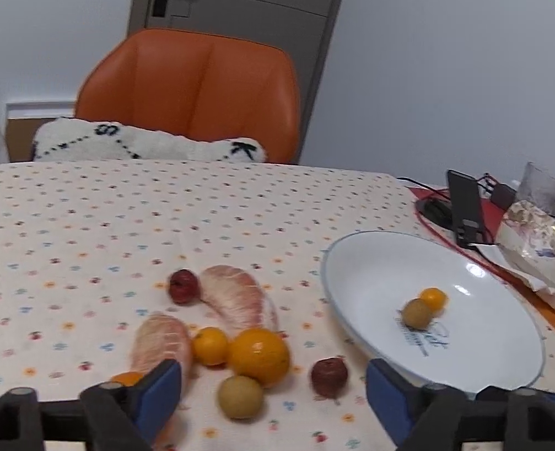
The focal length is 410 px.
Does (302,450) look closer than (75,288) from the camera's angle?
Yes

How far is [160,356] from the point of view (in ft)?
0.744

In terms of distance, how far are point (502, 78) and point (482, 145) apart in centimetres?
20.8

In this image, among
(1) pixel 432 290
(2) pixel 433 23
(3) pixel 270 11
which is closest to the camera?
(1) pixel 432 290

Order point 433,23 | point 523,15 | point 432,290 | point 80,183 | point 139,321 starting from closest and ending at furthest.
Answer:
point 139,321 < point 432,290 < point 80,183 < point 523,15 < point 433,23

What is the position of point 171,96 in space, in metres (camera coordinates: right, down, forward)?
(-0.226, -0.280, 0.833)

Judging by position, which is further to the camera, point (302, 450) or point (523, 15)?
point (523, 15)

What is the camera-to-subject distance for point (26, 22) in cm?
124.8

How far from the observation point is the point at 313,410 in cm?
23.8

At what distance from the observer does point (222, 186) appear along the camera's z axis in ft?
1.651

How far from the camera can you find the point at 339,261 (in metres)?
0.343

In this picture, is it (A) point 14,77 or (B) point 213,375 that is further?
(A) point 14,77

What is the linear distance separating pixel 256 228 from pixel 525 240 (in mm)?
337

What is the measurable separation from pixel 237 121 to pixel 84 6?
1066mm

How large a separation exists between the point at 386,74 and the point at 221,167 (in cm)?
111.1

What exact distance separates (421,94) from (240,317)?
1214 mm

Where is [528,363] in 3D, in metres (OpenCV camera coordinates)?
(0.205, 0.106, 0.273)

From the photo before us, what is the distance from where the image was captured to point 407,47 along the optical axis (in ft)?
4.313

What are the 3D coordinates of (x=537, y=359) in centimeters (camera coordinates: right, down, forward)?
(21.2, 10.3, 27.2)

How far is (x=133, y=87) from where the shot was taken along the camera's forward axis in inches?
31.77

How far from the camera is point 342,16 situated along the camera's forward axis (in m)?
1.663

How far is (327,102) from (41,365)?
1740 mm

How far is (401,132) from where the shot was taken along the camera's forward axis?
1.367 meters
